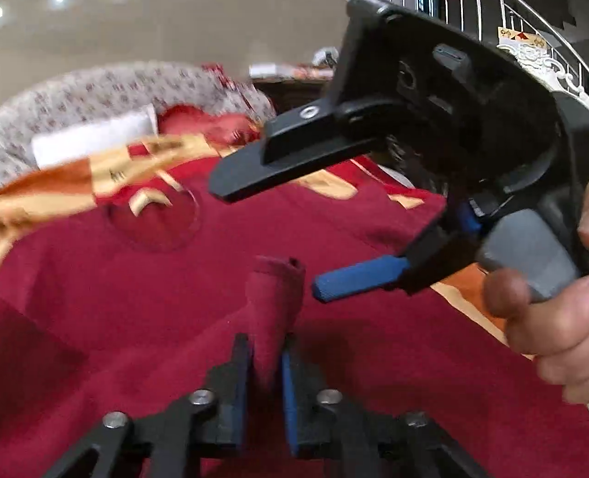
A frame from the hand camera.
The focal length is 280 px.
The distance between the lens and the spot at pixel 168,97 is 841 mm.
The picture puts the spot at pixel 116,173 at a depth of 441 mm.
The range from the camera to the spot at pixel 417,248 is 150 mm.
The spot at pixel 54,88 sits 565 mm from the camera.
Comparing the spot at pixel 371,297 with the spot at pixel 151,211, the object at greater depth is the spot at pixel 151,211.
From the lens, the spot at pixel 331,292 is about 163 mm away.
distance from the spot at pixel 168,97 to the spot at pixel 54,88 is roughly 422 mm
